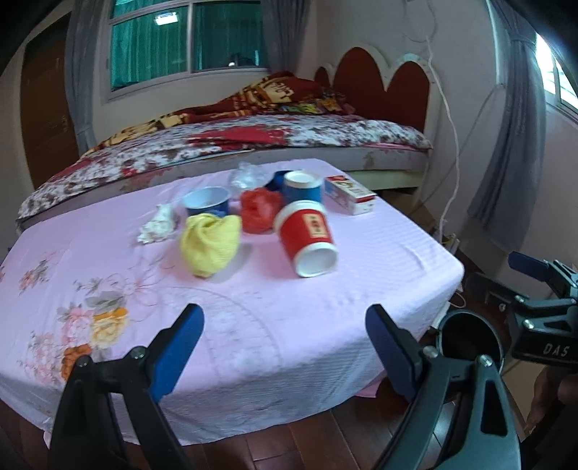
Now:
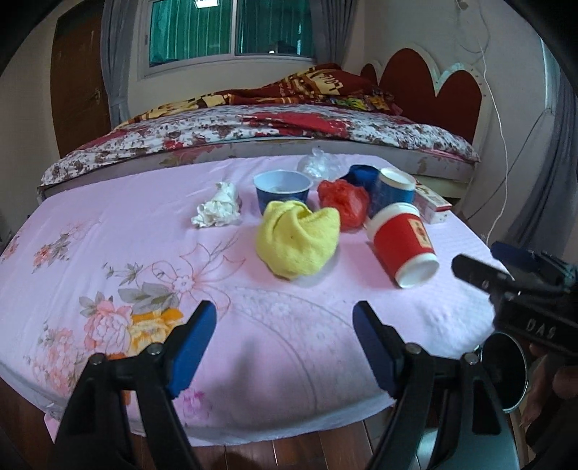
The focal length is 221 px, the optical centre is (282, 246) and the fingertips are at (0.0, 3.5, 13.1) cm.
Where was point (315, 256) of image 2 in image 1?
[215, 256]
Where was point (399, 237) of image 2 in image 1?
[294, 231]
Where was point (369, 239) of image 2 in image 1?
[278, 237]
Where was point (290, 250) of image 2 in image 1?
[196, 254]
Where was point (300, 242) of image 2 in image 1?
[203, 247]
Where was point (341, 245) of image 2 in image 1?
[255, 245]
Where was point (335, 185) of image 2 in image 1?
[252, 193]
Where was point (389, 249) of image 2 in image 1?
[288, 243]
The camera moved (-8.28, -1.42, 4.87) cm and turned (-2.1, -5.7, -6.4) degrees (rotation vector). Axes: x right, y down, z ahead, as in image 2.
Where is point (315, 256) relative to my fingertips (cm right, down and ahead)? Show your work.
Match in image 1: (215, 256)
Lens distortion: small
With the camera's turn undone = (215, 256) rotated by (2.1, 5.7, 6.4) degrees = (238, 242)
Shift in x = 238 - 315 = -77 px
Pixels from centre = 238 - 282 = -44 px
Depth = (focal length * move right - pixels from centre * move ahead) / shift = (221 * (-8.28) - (-44) * 4.87) / (-77) = (-1829.88 - (-214.28)) / (-77) = -1615.6 / (-77) = 21.0 cm
Right of the camera = (x - centre x) * depth / focal length = (315 - 282) * 21.0 / 221 = 3.1 cm
Down from the camera = (y - centre y) * depth / focal length = (256 - 246) * 21.0 / 221 = 1.0 cm
Offset = (right, down, depth) - fingertips = (3.1, 1.0, 21.0) - (0.0, 3.5, 13.1) = (3.1, -2.5, 7.9) cm
Between the fingers? no
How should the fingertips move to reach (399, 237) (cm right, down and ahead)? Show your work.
Match in image 1: (294, 231)
Lens distortion: too large to triangulate
Depth: about 21.4 cm
Right of the camera: about 12.5 cm
Down from the camera: about -1.0 cm
Offset = (right, down, depth) - fingertips = (12.5, -1.0, 21.4) - (0.0, 3.5, 13.1) = (12.5, -4.5, 8.3) cm
Between the fingers? no
